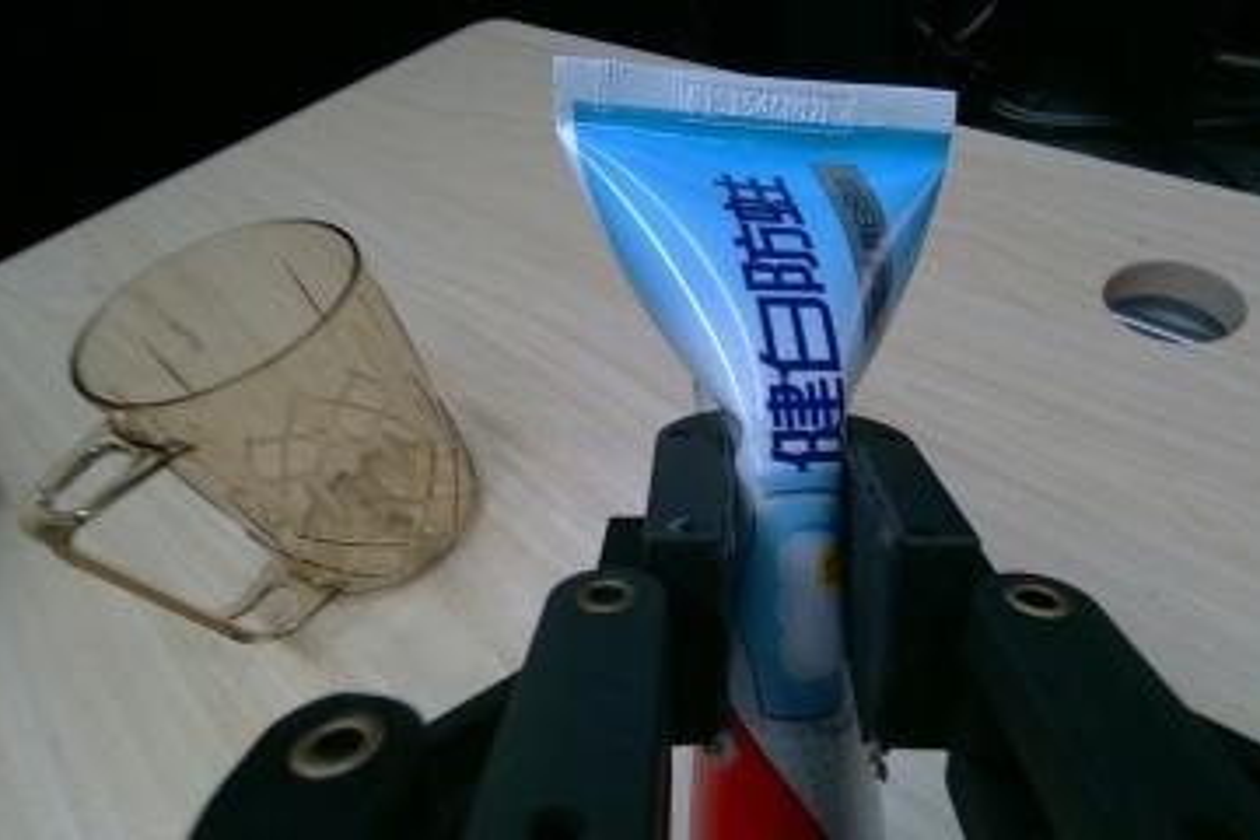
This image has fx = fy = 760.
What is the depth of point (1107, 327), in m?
0.288
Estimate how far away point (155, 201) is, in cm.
47.4
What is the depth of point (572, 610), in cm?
6.7
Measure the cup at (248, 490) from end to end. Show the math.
True span ≈ 11.6 cm
Endpoints: (134, 278), (315, 614)
Apparent span = sqrt((315 - 134)^2 + (614 - 278)^2) = 382 px
